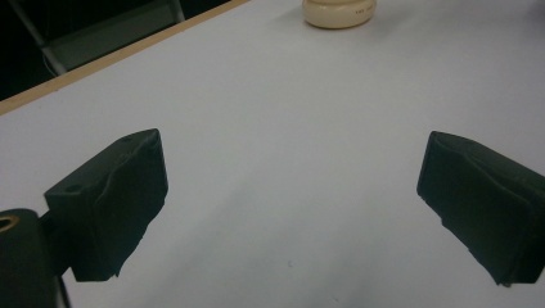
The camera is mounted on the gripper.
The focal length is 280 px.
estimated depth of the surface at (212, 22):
47 centimeters.
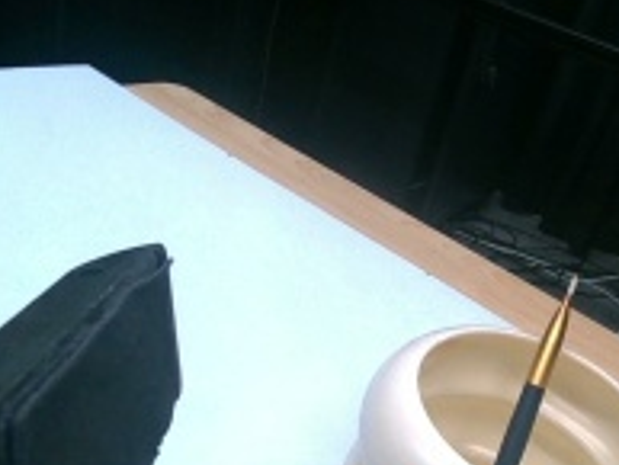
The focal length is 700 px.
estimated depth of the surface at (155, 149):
56 centimeters.
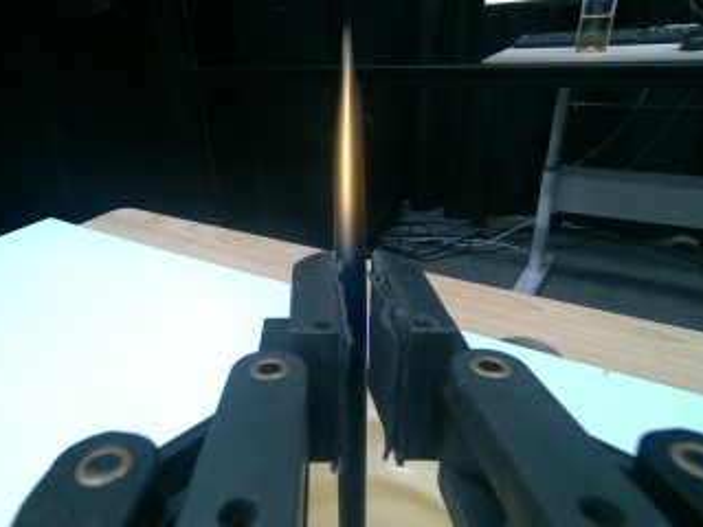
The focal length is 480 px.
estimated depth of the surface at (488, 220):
208 centimeters.
